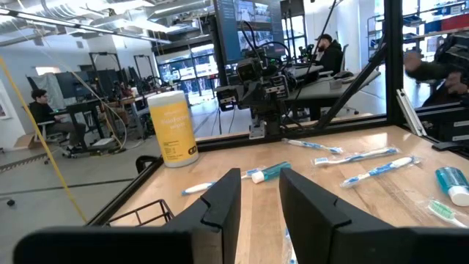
[request] How far is the fingertip position from the white cap at (258, 176)? I need it in mm. A rough figure will do. Leave out the unit.
[reply] 421
[request] Is the small blue bottle at (453, 182) less than 700 mm from the gripper's fingertips?
[reply] yes
